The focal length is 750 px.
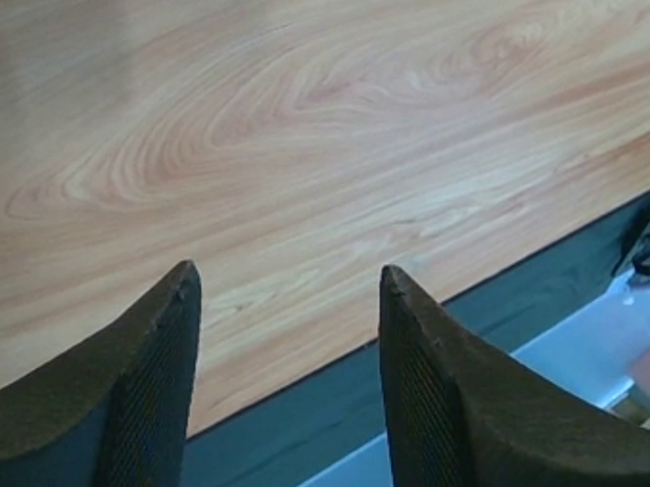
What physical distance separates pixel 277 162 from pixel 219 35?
2.21 inches

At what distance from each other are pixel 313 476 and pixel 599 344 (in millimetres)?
386

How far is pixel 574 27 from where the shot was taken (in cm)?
27.6

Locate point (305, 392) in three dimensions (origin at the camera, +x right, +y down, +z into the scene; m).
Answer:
(-0.009, 0.069, 0.359)

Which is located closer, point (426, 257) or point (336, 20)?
point (336, 20)

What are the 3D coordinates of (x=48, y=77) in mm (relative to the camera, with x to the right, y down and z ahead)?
(-58, -35, 153)

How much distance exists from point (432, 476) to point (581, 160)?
1.033 feet

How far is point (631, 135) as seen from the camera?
0.40m

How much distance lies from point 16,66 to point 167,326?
0.237ft

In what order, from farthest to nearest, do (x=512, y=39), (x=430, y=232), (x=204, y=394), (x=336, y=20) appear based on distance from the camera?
(x=430, y=232) > (x=204, y=394) > (x=512, y=39) > (x=336, y=20)

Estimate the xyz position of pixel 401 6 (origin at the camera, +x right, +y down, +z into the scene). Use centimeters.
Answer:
(2.2, -6.7, 20.7)

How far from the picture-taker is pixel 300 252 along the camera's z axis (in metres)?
0.27

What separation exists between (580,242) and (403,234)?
7.74 inches

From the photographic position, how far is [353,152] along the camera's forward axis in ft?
0.80

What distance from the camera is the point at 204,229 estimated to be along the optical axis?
22.4 centimetres

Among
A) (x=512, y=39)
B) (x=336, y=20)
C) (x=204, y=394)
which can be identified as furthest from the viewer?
(x=204, y=394)

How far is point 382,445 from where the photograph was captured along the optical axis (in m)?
0.49

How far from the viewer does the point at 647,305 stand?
74.5 cm

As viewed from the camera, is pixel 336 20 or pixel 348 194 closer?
pixel 336 20

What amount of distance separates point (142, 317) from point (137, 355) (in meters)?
0.02

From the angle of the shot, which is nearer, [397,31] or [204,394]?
[397,31]

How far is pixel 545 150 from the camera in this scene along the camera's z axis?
1.117ft

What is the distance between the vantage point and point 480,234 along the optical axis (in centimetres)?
36.3
